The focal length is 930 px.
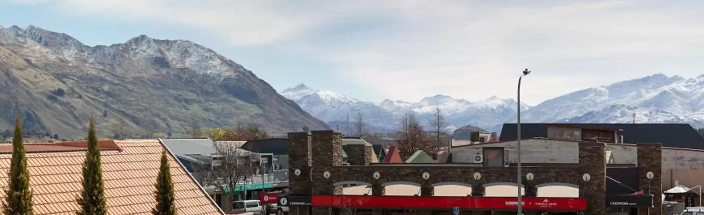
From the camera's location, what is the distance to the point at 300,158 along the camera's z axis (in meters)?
45.9

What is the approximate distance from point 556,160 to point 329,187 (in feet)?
54.3

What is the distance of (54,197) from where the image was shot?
27.0m

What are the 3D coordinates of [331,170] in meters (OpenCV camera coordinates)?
(-0.96, 3.06, 45.06)

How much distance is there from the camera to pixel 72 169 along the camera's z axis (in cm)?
2900

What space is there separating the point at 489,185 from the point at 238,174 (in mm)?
39546

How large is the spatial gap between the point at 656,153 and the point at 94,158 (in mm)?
27646

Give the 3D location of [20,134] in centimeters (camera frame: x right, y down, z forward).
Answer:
(-812, 65, 2305)

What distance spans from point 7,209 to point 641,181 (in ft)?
98.6

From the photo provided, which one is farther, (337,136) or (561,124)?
(561,124)

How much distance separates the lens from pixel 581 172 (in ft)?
137

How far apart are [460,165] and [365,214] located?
201 inches

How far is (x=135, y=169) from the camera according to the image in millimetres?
31126

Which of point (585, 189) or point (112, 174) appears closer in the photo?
point (112, 174)

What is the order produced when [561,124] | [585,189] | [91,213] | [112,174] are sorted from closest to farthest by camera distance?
1. [91,213]
2. [112,174]
3. [585,189]
4. [561,124]

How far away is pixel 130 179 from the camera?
30203 millimetres

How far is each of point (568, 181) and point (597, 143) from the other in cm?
219

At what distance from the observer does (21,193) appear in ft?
75.6

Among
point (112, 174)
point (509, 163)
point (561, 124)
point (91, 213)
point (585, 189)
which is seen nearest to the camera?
point (91, 213)

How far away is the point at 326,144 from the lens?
45.1 m

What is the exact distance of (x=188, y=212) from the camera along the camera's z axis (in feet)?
97.6

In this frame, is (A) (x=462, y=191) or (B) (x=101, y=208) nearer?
(B) (x=101, y=208)

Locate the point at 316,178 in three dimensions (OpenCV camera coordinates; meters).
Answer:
(-1.72, 3.46, 45.14)
